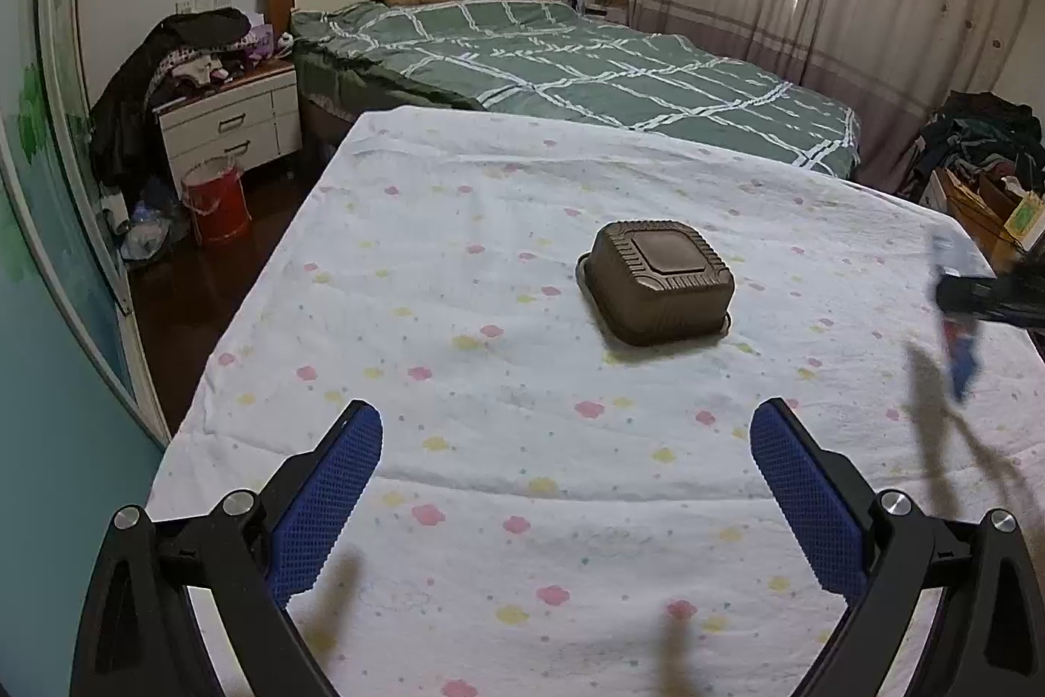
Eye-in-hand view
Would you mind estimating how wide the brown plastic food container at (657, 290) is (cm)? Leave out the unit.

7.7

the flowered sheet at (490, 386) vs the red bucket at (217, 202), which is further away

red bucket

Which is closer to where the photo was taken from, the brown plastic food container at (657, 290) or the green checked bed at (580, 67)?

brown plastic food container

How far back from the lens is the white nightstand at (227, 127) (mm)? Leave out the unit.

1267

